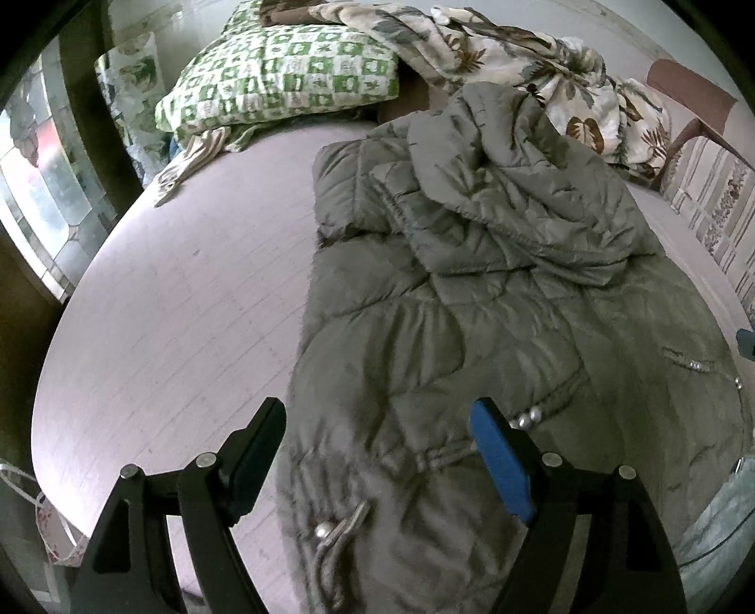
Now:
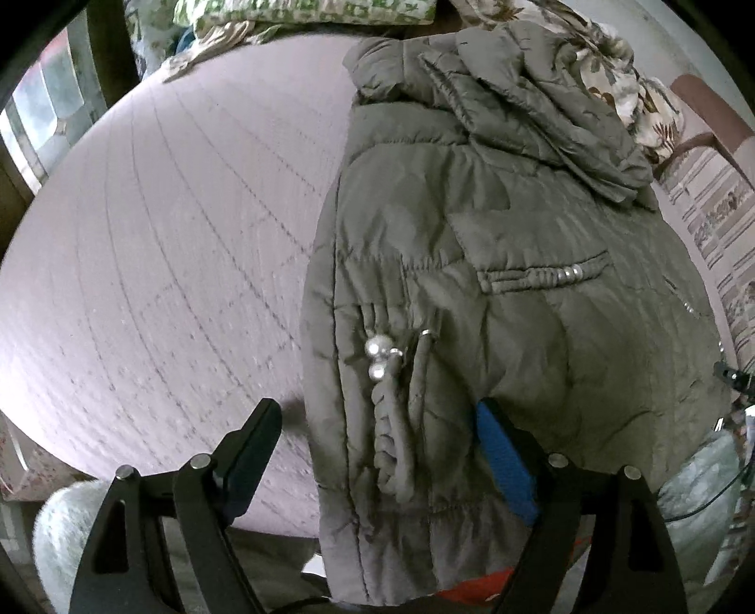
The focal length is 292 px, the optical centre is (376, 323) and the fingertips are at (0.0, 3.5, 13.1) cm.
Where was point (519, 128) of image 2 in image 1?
[479, 244]
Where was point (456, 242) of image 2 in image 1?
[395, 427]
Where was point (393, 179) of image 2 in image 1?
[333, 378]
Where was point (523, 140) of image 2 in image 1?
[485, 258]
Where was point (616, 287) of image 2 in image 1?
[589, 409]
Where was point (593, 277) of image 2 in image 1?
[559, 409]
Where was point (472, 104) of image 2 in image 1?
[423, 235]
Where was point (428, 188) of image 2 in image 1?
[366, 379]
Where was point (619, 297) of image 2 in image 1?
[590, 421]
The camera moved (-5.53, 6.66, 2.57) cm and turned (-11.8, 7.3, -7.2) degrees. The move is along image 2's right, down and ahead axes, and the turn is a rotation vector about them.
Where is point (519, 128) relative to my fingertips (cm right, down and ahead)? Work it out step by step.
Match in image 1: (479, 244)
Lens distortion: too large to triangulate
Estimated depth ≈ 18.0 cm
Right of the camera ≈ 11.9 cm
Down from the camera ≈ -16.2 cm
Offset = (right, down, depth) - fingertips = (11.9, -16.2, 18.0) - (0.0, 3.5, 13.1) = (11.9, -19.7, 4.9) cm
Between the fingers? no
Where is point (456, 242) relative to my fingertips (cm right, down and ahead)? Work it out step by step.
Match in image 1: (395, 427)
Lens distortion: too large to triangulate
Estimated depth ≈ 13.6 cm
Right of the camera ≈ 3.9 cm
Down from the camera ≈ -4.0 cm
Offset = (right, down, depth) - fingertips = (3.9, -4.0, 13.6) - (0.0, 3.5, 13.1) = (3.9, -7.5, 0.5) cm
Between the fingers? no
